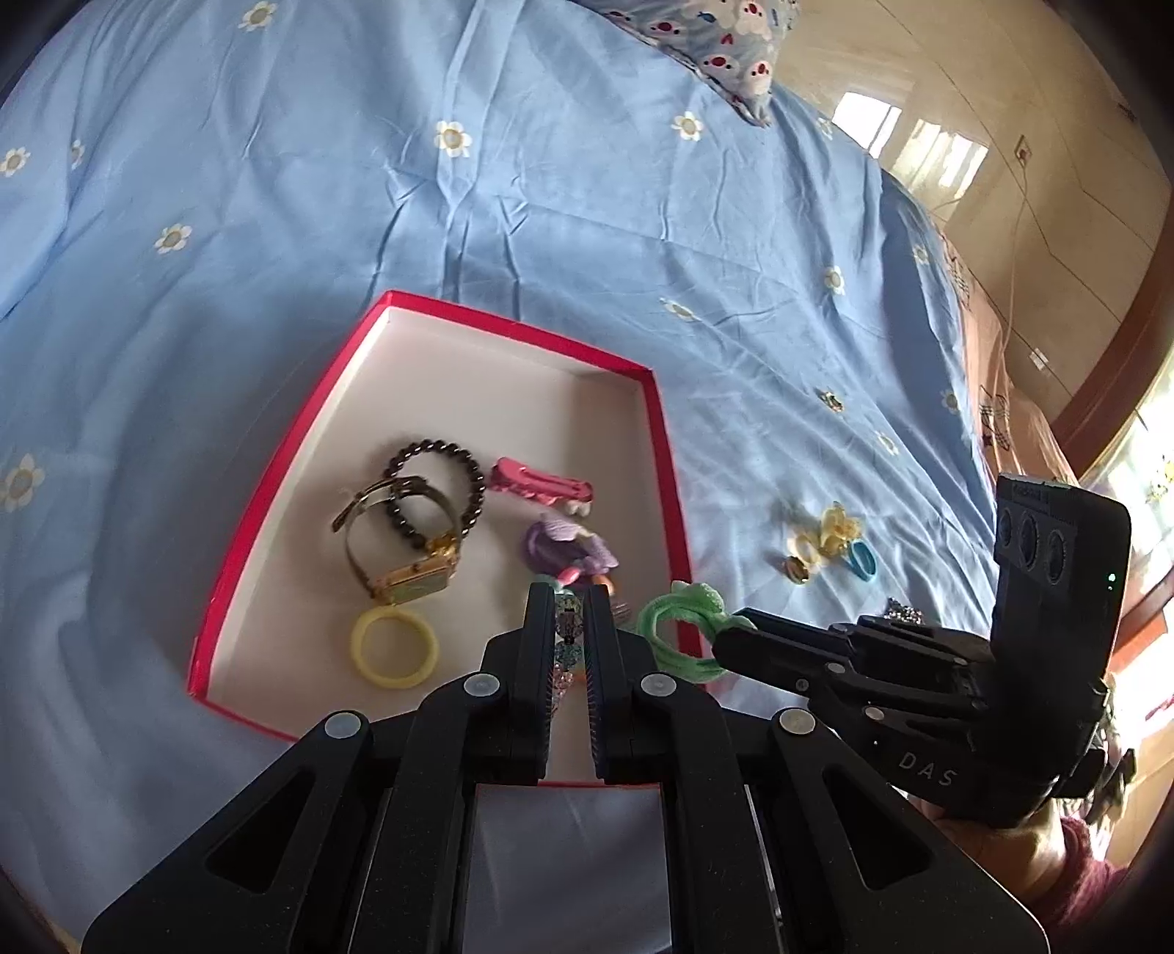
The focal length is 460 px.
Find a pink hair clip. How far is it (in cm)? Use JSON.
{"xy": [511, 475], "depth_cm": 24.4}
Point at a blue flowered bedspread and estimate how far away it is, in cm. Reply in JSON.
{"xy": [303, 153], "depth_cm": 32.6}
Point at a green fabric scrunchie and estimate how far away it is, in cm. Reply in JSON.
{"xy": [695, 604], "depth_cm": 16.4}
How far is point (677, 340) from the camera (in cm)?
43.3
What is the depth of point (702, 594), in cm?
16.5
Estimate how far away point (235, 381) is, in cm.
23.5
